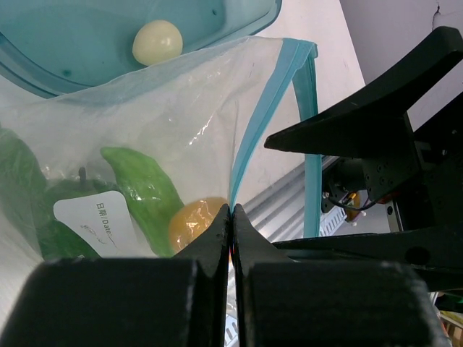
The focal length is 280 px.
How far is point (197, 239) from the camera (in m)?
0.097
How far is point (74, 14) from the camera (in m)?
0.291
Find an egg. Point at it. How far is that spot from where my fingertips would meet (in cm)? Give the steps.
Where the fingertips would meet: at (230, 209), depth ≈ 14.9 cm
Egg: at (158, 43), depth ≈ 30.8 cm
Ahead = object depth − fingertip depth = 30.8 − 14.9 = 15.9 cm
Right of the fingertips ≈ -8.1 cm
Down from the fingertips ≈ -16.3 cm
Distance = √(ahead² + right² + down²) = √(15.9² + (-8.1)² + (-16.3)²) = 24.2 cm
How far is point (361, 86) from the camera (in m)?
0.680
